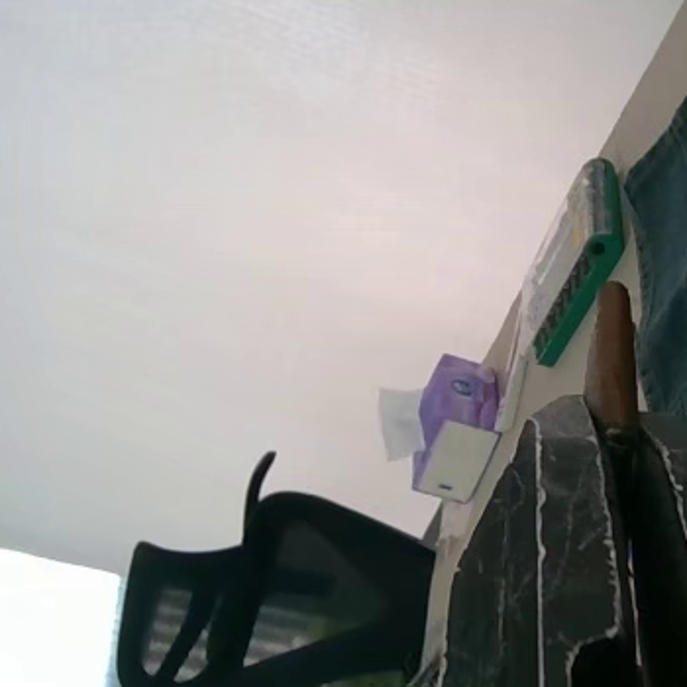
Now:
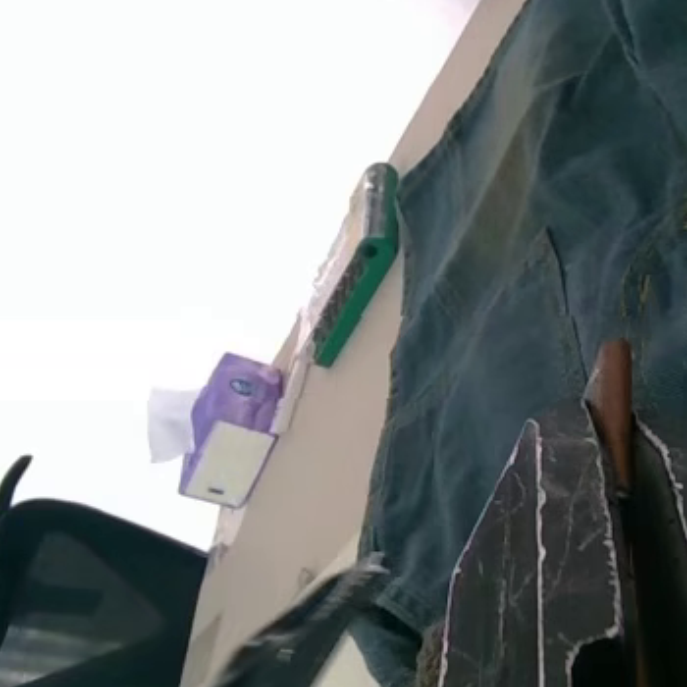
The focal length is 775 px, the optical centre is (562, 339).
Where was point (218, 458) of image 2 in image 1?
[447, 456]
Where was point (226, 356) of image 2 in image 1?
[445, 357]
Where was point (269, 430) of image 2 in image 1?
[494, 428]
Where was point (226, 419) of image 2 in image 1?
[453, 418]
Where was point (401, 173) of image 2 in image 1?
[622, 165]
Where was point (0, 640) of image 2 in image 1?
[255, 617]
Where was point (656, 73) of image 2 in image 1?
out of view
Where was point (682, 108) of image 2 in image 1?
out of view
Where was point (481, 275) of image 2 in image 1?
out of view
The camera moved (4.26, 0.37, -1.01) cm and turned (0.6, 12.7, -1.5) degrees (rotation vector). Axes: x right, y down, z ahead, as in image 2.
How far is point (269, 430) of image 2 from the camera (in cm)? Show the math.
Same point in image 1: (494, 428)
Lens distortion: small
With the camera's turn undone = (494, 428) rotated by (-0.6, -12.7, 1.5) degrees = (312, 436)
Parallax in x = 312 - 269 = 43 px
Pixels from centre = 312 - 562 = -250 px
Depth = (focal length * move right - pixels from centre * move ahead) / parallax = (775 * 4.26 - (-250) * (-1.01)) / 43 = (3301.5 - 252.5) / 43 = 3049 / 43 = 70.9 cm
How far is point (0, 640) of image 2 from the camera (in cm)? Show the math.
Same point in image 1: (255, 617)
Lens distortion: too large to triangulate
Estimated depth ≈ 90.3 cm
